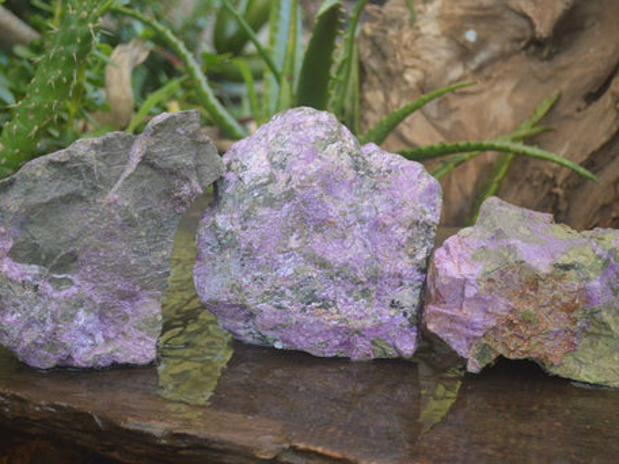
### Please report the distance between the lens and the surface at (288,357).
The depth is 580 mm.

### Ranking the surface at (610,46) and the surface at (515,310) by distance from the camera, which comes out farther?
That's the surface at (610,46).

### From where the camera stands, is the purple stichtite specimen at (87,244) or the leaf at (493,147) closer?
The purple stichtite specimen, it seems.

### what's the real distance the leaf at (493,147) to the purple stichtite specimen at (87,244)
Looks like 271 mm.

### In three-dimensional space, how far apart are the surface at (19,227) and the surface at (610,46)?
Close to 424 mm.

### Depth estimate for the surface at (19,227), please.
Estimated at 556 mm.

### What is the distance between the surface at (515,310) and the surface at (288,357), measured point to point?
~113 mm

